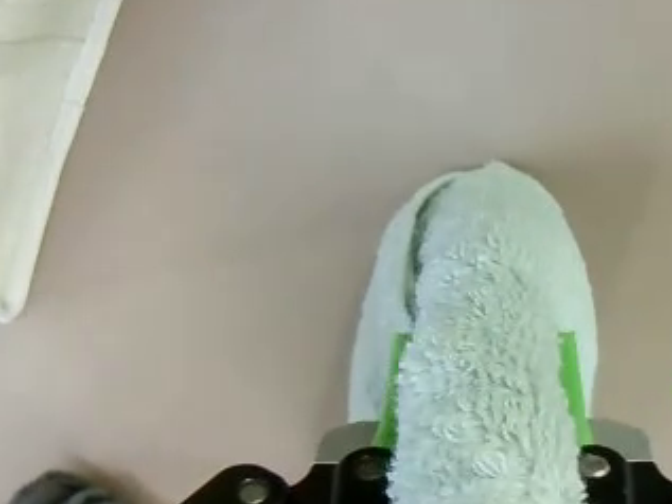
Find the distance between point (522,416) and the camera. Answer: around 9.9 centimetres
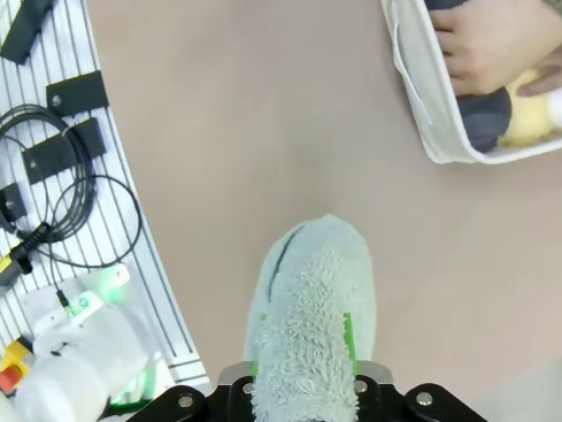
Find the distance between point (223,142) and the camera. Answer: around 45.7 centimetres
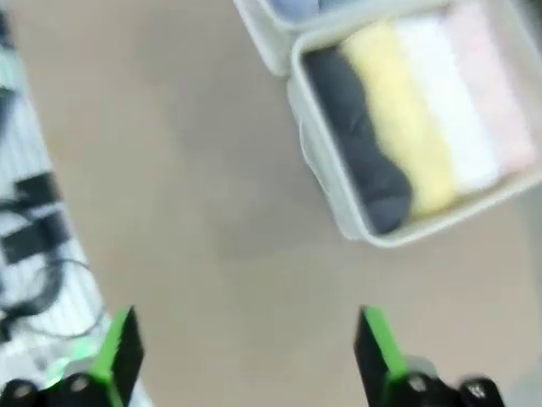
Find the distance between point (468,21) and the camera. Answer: around 40.8 centimetres
